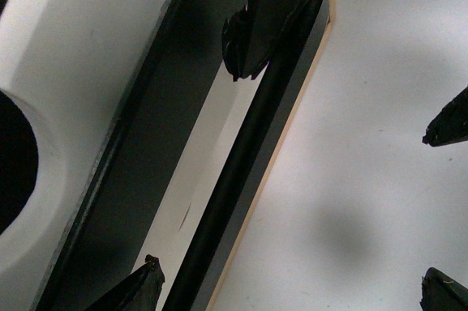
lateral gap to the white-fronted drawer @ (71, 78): left 50 mm
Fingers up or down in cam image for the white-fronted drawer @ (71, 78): up
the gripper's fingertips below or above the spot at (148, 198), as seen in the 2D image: below
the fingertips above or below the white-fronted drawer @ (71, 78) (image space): below
